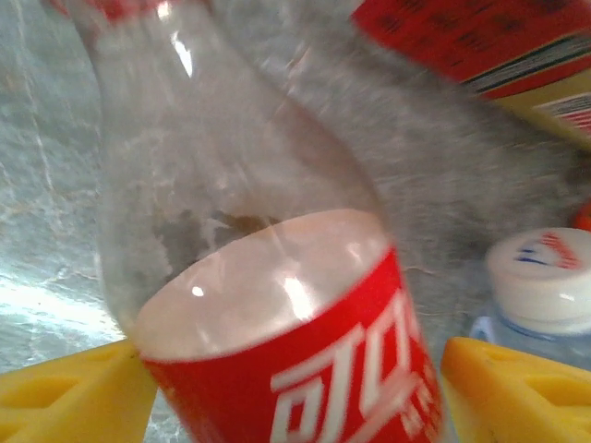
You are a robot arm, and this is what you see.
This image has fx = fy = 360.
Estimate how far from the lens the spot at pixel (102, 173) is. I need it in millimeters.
104 millimetres.
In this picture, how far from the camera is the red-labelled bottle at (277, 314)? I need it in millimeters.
67 millimetres.
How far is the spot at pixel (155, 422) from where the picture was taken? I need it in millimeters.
123 millimetres.
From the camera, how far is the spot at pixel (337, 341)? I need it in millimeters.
64 millimetres.
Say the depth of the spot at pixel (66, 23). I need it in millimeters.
94 millimetres.
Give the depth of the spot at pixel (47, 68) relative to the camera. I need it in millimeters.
96 millimetres.
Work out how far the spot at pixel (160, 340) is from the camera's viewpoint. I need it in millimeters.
72 millimetres.
